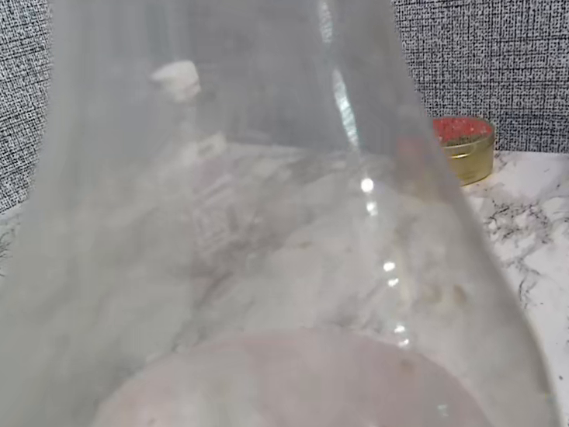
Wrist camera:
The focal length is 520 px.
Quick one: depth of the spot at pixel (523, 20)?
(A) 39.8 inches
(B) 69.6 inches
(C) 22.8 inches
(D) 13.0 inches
C
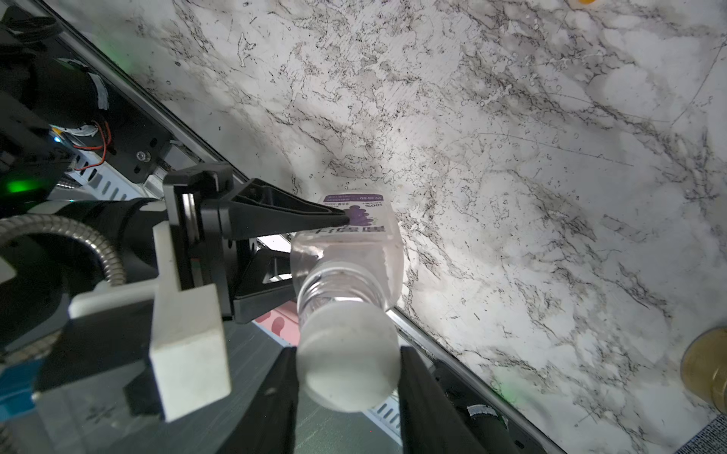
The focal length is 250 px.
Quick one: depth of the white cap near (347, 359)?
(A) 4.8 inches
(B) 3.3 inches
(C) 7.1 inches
B
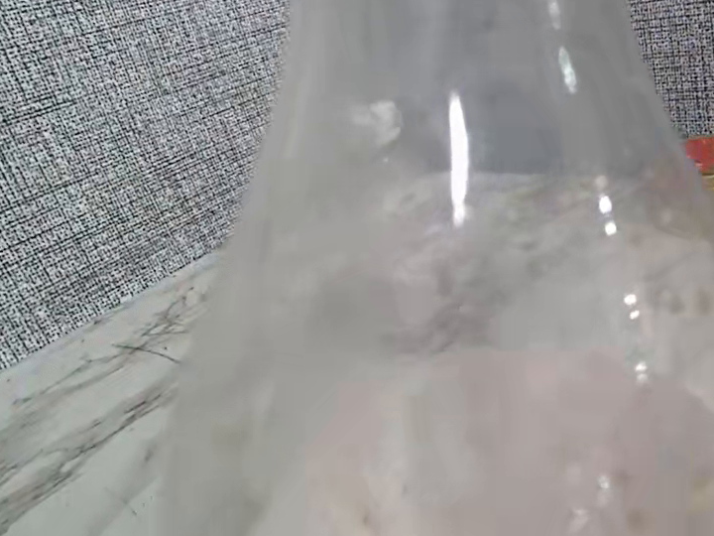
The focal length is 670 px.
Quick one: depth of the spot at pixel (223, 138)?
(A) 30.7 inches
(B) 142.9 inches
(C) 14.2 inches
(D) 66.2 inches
A
